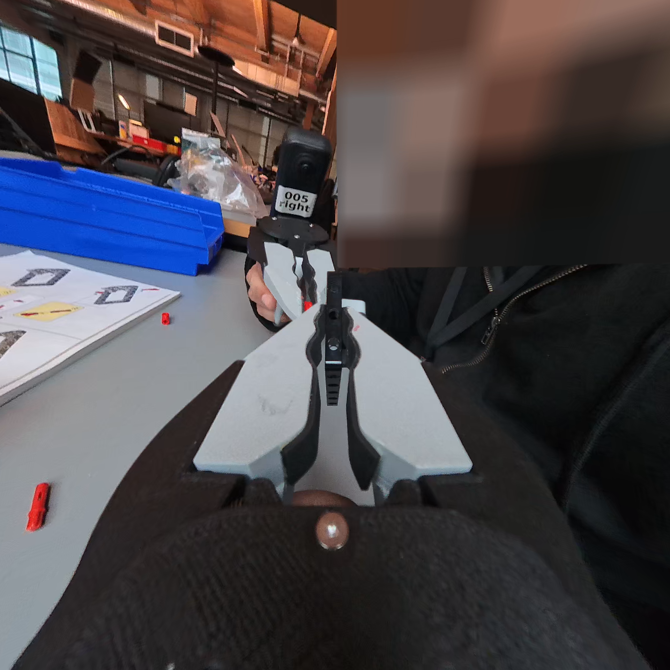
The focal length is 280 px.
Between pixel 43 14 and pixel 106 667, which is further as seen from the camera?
pixel 43 14

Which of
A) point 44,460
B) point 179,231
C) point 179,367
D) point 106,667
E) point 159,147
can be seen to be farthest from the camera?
point 159,147

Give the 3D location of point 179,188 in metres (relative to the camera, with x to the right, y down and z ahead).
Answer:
(-0.385, -0.364, 0.697)

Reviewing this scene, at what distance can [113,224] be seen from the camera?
402mm

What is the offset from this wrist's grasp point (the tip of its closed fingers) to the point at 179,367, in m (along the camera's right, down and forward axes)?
(-0.143, 0.045, 0.108)

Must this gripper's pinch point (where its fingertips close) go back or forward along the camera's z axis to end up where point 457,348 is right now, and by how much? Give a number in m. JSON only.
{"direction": "forward", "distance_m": 0.162}

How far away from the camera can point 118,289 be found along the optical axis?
1.150 feet

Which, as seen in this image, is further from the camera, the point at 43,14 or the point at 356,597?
the point at 43,14

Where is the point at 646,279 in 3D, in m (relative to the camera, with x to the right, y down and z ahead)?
(0.211, -0.038, 0.191)

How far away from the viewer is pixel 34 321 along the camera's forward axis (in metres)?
0.255

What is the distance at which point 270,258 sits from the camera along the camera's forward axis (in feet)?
0.790

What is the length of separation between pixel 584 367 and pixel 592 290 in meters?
0.059

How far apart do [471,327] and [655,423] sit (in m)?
0.162

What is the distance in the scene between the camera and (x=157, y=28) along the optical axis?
4260 millimetres

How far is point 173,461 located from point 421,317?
1.207 ft

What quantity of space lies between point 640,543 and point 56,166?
88.4 centimetres

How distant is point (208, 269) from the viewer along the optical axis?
20.19 inches

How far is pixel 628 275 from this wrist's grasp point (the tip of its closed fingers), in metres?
0.215

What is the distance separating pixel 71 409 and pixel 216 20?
7294mm

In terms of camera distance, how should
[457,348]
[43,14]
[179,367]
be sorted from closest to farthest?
[179,367], [457,348], [43,14]

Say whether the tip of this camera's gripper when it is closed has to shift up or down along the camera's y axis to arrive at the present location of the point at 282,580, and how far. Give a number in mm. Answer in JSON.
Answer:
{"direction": "down", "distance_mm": 54}

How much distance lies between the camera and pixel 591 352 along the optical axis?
20.7cm

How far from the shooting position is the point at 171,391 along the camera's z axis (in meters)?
0.231

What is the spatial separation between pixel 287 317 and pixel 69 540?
225mm

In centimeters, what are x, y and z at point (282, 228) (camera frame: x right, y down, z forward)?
(-5.3, -10.8, 28.3)

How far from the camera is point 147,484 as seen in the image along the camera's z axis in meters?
0.060

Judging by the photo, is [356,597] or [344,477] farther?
[344,477]
